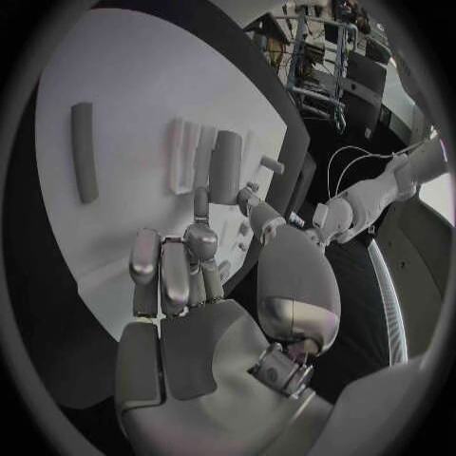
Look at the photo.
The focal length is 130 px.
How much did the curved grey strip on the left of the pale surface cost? I can't tell its price from a photo.
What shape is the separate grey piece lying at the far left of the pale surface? A long, slightly curved strip
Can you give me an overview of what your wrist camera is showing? My grey robotic hand fills the lower part of the view, reaching over a pale surface with several grey and whitish pieces on it. A jointed arm comes in from the right. Dark equipment and a metal frame are visible in the background at the upper right.
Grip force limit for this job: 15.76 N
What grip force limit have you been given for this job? My grip force limit is 15.76 N.
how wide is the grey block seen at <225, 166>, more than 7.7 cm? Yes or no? No
